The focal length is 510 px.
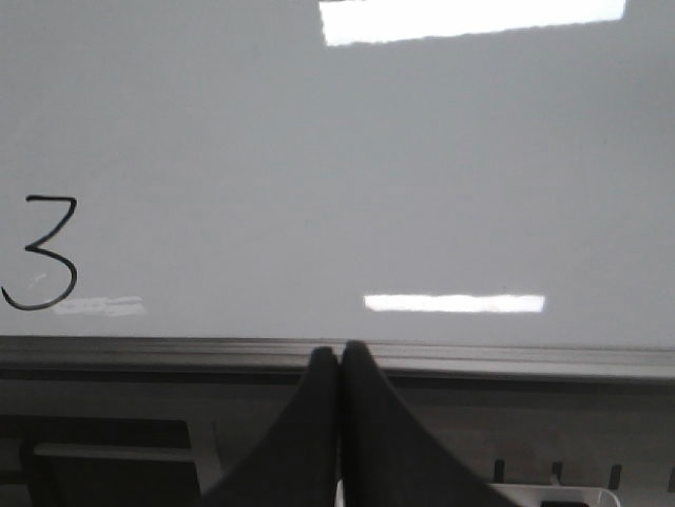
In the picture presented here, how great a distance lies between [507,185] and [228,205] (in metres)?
0.181

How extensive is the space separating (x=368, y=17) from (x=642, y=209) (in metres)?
0.213

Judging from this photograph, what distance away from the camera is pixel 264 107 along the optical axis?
1.158ft

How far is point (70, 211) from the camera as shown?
0.360 metres

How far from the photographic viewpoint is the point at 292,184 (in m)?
0.341

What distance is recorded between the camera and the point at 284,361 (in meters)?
0.316

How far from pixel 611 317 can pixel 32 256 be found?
375 mm

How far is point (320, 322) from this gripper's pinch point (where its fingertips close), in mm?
206

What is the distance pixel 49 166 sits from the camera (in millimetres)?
369

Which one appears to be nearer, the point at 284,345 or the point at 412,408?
the point at 284,345

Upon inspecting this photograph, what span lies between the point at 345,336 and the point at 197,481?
0.668 feet

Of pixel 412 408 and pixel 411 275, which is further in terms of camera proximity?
pixel 412 408

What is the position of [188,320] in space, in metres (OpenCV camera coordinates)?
(-0.099, 0.051, 0.334)

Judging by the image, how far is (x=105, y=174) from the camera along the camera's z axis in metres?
0.361

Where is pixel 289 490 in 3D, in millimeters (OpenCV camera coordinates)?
(-7, 31, 65)

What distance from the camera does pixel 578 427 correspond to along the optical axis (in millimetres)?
349

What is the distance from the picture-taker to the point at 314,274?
0.328 metres

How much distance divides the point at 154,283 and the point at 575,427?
0.296 meters

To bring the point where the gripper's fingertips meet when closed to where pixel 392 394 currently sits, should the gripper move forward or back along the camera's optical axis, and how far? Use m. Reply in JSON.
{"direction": "back", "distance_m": 0.026}

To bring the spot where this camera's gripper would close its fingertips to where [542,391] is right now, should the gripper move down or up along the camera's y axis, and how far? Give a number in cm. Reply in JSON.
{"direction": "down", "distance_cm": 5.5}

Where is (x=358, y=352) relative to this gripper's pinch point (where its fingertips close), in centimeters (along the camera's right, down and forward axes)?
(0.3, -0.8, -0.7)

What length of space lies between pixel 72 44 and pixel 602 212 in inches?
15.12

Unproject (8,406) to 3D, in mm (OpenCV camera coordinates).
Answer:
(-251, 124, 393)

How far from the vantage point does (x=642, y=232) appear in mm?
307
